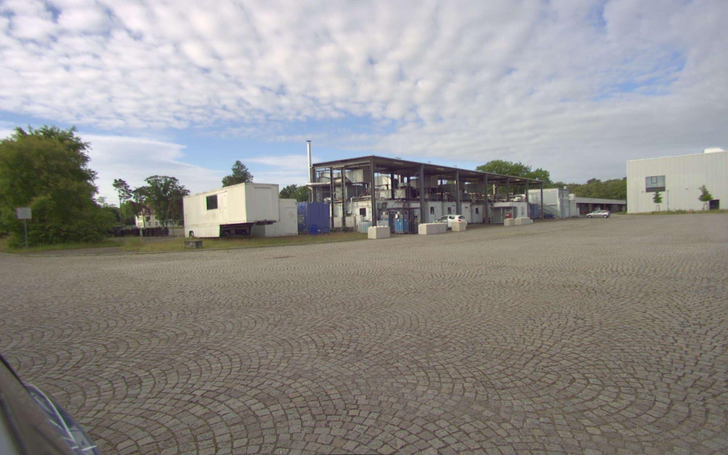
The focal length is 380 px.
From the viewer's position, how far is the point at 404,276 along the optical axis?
926 centimetres

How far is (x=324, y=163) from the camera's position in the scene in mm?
38304

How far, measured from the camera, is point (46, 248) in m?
26.4

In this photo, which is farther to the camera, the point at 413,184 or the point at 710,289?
the point at 413,184

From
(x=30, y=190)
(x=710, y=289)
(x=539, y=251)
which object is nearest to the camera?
(x=710, y=289)

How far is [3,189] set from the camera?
88.8 feet

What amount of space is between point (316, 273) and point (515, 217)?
45307 millimetres

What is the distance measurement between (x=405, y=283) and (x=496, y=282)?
1.95 m

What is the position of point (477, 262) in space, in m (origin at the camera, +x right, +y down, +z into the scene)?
(3.39, 1.01, 10.78)

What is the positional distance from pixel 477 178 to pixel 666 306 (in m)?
58.6

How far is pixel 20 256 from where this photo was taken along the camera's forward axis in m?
23.3

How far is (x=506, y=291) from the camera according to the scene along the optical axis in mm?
7280

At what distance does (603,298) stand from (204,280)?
885cm

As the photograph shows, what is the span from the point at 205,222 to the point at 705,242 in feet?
90.4

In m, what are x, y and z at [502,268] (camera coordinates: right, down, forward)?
(3.70, 1.06, 9.70)

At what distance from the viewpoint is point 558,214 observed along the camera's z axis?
73.3 m

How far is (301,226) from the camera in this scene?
31.5 m

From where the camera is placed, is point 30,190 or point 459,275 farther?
point 30,190

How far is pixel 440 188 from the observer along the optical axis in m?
49.3

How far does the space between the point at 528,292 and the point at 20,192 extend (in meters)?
34.6

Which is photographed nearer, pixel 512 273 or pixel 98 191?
pixel 512 273

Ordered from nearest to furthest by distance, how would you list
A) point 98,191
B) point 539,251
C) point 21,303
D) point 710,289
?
point 710,289 → point 21,303 → point 539,251 → point 98,191

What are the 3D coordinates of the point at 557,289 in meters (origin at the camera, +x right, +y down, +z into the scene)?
(3.87, 1.18, 7.34)
